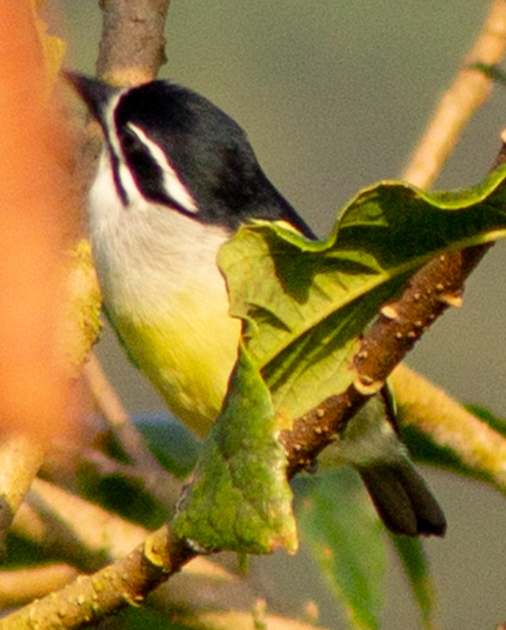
how long is the small bird perched at [182, 280]
Measure in m. Tell me briefly.

Best guess, 0.092 m.

Could you tell me whether the small bird perched at [182, 280] would fit into a gap 0.058 m wide? Write 1 for yes and 0 for no.

1

